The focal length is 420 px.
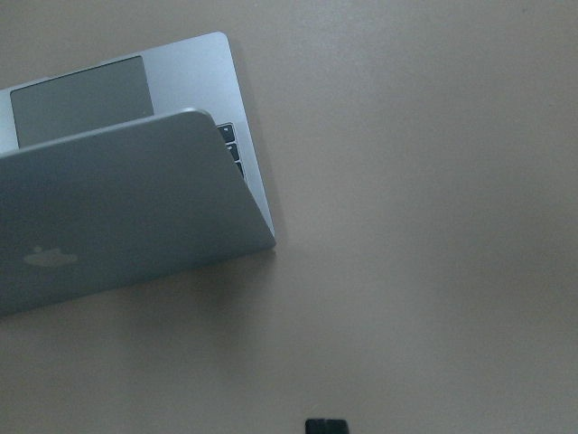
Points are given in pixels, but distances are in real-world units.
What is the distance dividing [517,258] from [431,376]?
13.0 centimetres

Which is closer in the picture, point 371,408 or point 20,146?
point 371,408

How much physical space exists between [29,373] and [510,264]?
17.71 inches

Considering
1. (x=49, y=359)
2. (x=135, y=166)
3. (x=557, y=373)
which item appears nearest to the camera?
(x=135, y=166)

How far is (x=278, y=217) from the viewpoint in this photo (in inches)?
15.24

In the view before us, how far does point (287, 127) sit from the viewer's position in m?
0.396

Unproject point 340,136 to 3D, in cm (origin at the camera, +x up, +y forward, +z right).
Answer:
(7.5, 39.2, 4.8)

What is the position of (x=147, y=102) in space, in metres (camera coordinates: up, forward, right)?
(0.108, 0.398, -0.136)

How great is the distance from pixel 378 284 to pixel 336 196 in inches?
3.47

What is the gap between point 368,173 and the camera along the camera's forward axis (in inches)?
15.21

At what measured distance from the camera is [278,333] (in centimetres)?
37.6

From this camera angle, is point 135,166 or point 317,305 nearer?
point 135,166

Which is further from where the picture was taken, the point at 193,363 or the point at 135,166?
the point at 193,363

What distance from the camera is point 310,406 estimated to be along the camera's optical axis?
36.8cm

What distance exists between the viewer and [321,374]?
14.56 inches

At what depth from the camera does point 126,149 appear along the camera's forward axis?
20.0 cm

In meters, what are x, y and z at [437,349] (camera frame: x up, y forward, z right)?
(-0.117, 0.366, 0.129)

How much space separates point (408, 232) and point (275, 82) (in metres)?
0.189

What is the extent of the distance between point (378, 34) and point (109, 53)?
0.265 metres

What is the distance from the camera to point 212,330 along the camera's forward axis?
0.380 m

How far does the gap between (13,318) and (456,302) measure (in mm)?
408

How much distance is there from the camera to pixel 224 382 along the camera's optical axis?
37.4 cm

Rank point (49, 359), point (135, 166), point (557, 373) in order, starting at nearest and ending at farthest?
point (135, 166) → point (557, 373) → point (49, 359)
